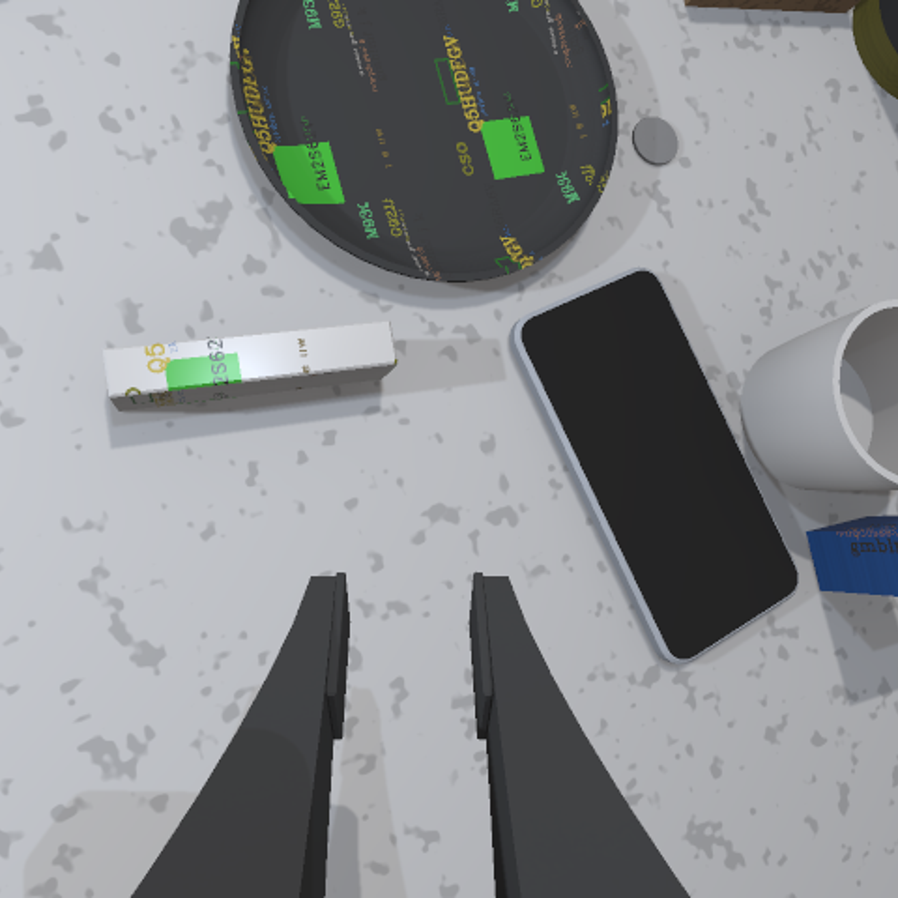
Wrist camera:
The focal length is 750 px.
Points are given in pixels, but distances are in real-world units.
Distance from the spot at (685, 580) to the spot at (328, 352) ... 16 cm
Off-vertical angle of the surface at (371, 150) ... 90°
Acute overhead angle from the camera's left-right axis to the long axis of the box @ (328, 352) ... 11°
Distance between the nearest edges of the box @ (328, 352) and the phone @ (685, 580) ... 5 cm
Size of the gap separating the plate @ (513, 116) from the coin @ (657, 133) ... 2 cm
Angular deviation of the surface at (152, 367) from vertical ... 90°
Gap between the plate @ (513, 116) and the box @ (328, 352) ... 2 cm
